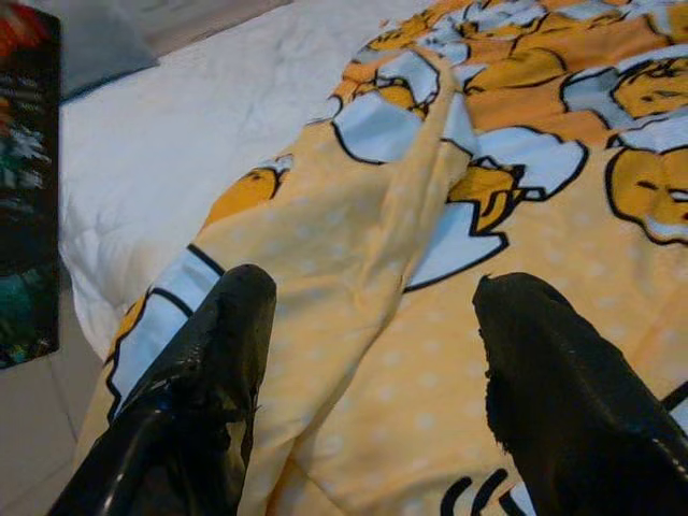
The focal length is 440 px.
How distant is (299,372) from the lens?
0.918ft

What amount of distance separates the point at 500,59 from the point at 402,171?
303 millimetres

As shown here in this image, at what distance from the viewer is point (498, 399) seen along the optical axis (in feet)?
0.293

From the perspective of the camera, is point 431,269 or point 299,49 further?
point 299,49

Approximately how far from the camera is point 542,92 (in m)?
0.470

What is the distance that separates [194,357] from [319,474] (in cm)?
19.8

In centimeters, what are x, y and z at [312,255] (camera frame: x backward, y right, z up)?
(-32.5, -2.3, -0.1)

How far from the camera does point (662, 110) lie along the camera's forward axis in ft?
1.289

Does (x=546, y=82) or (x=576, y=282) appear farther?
(x=546, y=82)

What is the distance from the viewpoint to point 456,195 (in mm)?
364

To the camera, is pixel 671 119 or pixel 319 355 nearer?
pixel 319 355

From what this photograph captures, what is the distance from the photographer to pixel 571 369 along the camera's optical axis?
0.215 ft

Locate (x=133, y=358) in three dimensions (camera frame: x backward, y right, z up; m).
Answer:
(-0.314, -0.152, -0.076)

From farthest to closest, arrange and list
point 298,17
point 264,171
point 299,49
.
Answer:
point 298,17 > point 299,49 > point 264,171

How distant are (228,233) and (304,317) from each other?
92mm

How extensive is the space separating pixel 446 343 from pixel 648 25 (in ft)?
1.728

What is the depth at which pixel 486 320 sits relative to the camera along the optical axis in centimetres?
9.8

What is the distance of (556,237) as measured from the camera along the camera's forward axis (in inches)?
11.92

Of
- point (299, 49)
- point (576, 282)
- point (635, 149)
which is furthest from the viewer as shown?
point (299, 49)

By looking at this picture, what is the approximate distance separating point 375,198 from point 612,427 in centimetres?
29.1

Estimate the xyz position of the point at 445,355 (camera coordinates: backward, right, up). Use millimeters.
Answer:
(-258, 62, -61)

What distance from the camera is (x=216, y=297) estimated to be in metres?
0.085

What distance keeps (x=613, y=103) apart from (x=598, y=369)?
0.458 m
